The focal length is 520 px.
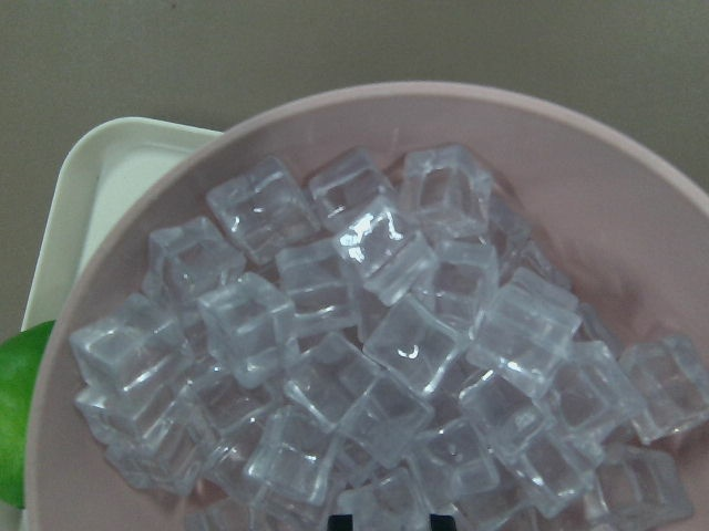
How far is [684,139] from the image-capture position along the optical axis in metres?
0.216

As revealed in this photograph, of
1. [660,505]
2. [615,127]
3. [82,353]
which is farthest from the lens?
[615,127]

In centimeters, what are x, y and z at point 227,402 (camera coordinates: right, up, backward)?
(-3.9, -4.1, -15.9)

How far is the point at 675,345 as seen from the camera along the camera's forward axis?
153mm

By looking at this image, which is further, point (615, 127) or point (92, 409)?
point (615, 127)

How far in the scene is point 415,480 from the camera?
0.515ft

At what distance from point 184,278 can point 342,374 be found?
0.182 ft

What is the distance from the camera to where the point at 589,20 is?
22.3cm

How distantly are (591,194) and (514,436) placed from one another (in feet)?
0.243

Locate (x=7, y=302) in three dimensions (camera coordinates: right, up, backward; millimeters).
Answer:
(-168, -16, -248)

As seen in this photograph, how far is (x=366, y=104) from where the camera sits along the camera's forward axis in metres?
0.132

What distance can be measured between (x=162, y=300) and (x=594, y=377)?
130 millimetres

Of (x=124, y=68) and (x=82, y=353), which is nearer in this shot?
(x=82, y=353)

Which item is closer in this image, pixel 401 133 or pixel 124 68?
pixel 401 133

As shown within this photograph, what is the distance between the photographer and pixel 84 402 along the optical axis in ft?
0.468

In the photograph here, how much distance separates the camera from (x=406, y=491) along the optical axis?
157 millimetres

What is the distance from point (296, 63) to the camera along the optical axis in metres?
0.238

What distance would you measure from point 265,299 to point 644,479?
13.0cm

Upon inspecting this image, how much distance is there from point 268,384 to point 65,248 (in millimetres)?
142

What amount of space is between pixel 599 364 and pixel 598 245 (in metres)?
0.038

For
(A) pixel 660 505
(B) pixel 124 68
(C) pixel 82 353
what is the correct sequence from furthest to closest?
(B) pixel 124 68, (A) pixel 660 505, (C) pixel 82 353

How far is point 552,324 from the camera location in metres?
0.152

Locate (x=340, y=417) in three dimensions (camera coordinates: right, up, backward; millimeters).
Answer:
(-4, -46, -157)
